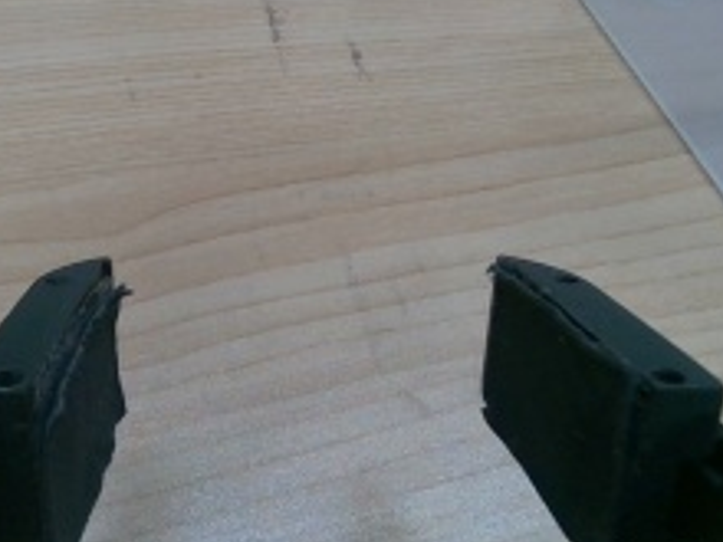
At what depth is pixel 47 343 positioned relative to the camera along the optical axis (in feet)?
0.24

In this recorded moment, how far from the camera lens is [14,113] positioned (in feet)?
0.58

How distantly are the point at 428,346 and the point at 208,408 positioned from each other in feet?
0.16

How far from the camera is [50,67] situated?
0.19 meters

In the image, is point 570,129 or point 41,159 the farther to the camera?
point 570,129

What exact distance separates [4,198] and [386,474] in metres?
0.11

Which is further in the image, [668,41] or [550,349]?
[668,41]

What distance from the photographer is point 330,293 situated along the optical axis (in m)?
0.16

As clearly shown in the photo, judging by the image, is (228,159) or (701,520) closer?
(701,520)

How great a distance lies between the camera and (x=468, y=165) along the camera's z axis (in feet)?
0.63

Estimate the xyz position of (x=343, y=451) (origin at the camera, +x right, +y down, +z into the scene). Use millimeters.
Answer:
(-4, 36, 142)

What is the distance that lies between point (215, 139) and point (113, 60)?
42mm

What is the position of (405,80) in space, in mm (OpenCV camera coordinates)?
(12, -54, 207)

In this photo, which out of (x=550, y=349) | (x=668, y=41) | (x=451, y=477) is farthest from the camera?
(x=668, y=41)

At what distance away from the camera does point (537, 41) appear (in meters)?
0.23

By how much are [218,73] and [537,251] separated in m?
0.10

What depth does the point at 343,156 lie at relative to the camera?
0.19 m

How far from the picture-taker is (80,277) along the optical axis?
87 millimetres

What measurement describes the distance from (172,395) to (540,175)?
0.360ft

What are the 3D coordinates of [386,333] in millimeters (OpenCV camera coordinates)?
(5, 14, 159)

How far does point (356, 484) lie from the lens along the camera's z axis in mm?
139

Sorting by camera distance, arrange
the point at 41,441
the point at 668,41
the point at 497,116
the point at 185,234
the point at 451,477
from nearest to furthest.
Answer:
the point at 41,441, the point at 451,477, the point at 185,234, the point at 497,116, the point at 668,41

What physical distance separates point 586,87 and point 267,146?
0.310ft
